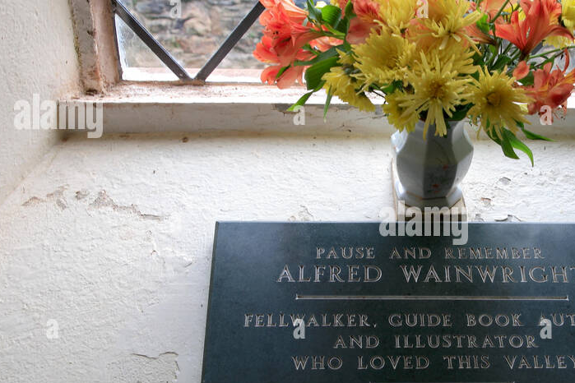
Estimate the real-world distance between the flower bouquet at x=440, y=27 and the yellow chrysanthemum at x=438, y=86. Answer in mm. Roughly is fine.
53
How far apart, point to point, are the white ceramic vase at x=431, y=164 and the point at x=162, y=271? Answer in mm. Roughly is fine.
294
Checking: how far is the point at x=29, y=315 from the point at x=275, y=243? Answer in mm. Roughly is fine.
247
